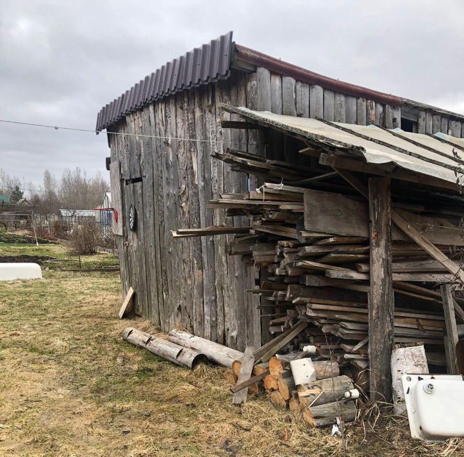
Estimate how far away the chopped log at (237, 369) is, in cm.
469.9
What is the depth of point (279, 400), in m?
4.15
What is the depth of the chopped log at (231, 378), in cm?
478.9
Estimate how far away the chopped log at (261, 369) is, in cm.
446.9
